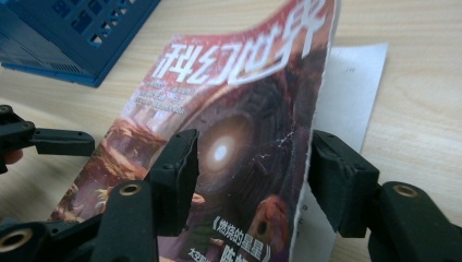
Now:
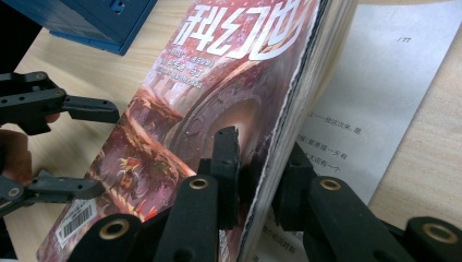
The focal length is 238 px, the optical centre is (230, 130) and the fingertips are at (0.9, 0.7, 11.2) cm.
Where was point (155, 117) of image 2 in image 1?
[137, 144]
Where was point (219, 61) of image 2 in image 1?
[200, 89]
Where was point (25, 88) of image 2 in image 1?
out of view
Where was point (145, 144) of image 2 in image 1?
[127, 172]
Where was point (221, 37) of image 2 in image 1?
[200, 70]
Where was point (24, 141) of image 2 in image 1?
out of view
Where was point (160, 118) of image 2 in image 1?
[143, 145]
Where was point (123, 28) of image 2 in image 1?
[99, 62]
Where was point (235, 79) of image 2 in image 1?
[217, 101]
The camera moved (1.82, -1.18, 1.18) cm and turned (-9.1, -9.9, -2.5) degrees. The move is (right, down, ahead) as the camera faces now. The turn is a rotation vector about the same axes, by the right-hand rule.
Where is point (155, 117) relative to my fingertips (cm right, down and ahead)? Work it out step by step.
Match in image 1: (137, 144)
Lens distortion: small
Corrected for the turn = (137, 144) rotated by (9.1, 9.9, 2.5) degrees = (182, 103)
Parallax in x = 182 - 155 = 27 px
Pixels from centre = 182 - 230 = -48 px
Depth = (focal length * move right - pixels from centre * move ahead) / parallax = (238 * 1.82 - (-48) * 1.18) / 27 = (433.16 - (-56.64)) / 27 = 489.8 / 27 = 18.1 cm
Right of the camera = (x - centre x) * depth / focal length = (155 - 230) * 18.1 / 238 = -5.7 cm
Down from the camera = (y - centre y) * depth / focal length = (117 - 130) * 18.1 / 238 = -1.0 cm
Offset = (right, down, depth) - fingertips = (-5.7, -1.0, 18.1) - (0.9, 0.7, 11.2) = (-6.6, -1.7, 6.9) cm
Between the fingers? no
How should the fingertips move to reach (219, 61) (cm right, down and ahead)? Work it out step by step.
Match in image 1: (200, 89)
Lens distortion: small
Corrected for the turn = (200, 89) rotated by (9.1, 9.9, 2.5) degrees = (244, 49)
Parallax in x = 244 - 219 = 25 px
Pixels from centre = 244 - 230 = 14 px
Depth = (focal length * move right - pixels from centre * move ahead) / parallax = (238 * 1.82 - 14 * 1.18) / 25 = (433.16 - 16.52) / 25 = 416.64 / 25 = 16.7 cm
Right of the camera = (x - centre x) * depth / focal length = (219 - 230) * 16.7 / 238 = -0.8 cm
Down from the camera = (y - centre y) * depth / focal length = (61 - 130) * 16.7 / 238 = -4.8 cm
Offset = (right, down, depth) - fingertips = (-0.8, -4.8, 16.7) - (0.9, 0.7, 11.2) = (-1.7, -5.5, 5.5) cm
Between the fingers? no
